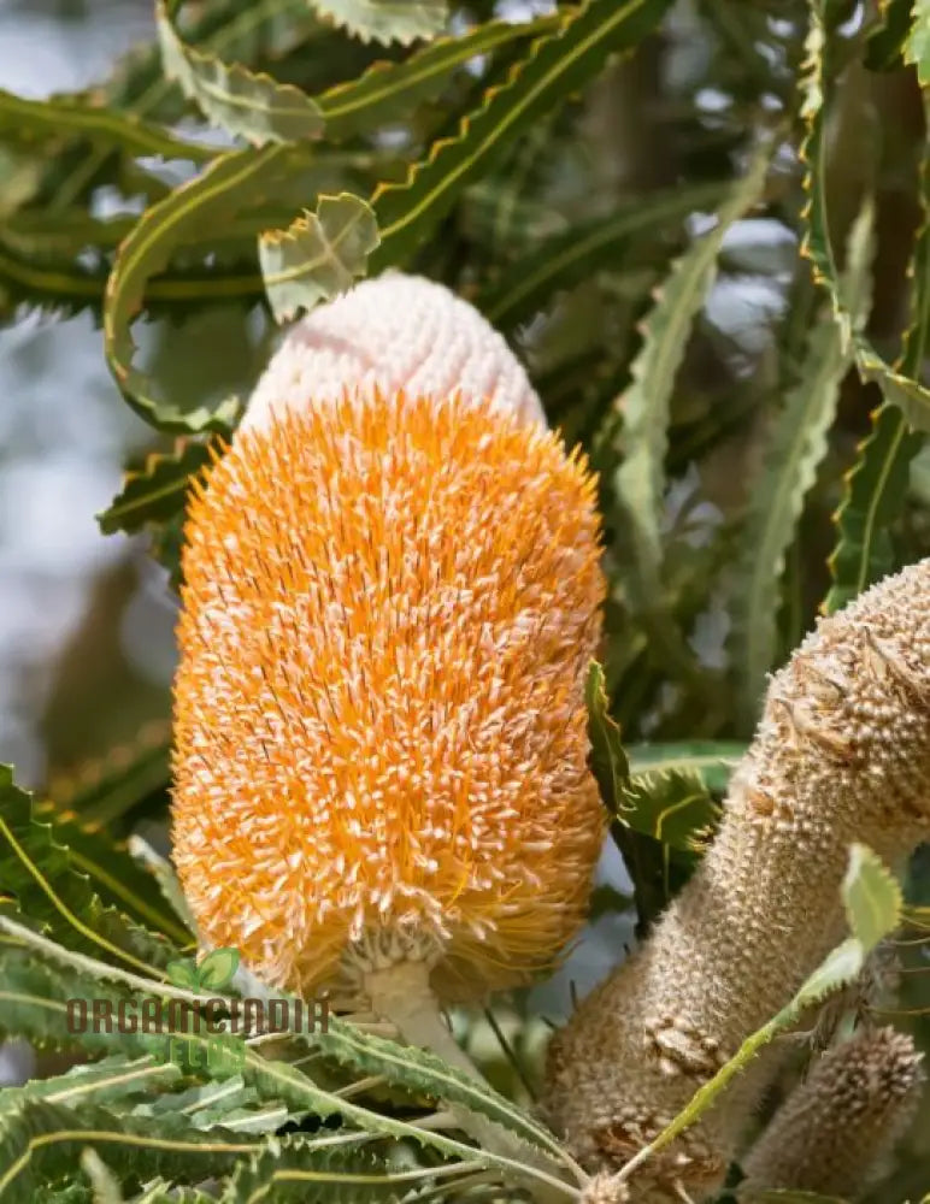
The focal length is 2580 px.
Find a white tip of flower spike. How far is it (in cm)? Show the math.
Pixel: (392, 352)
Edges: (271, 359), (510, 349)
Span in pixels = sqrt((510 - 271)^2 + (359 - 349)^2) = 239 px
Physical span ≈ 4.4 cm
Distance from the camera = focal length * physical span / span in pixels = 2580 * 4.4 / 239 = 47.5 cm
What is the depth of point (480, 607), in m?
0.44
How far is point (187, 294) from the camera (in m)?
0.58
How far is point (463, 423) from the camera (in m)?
0.46
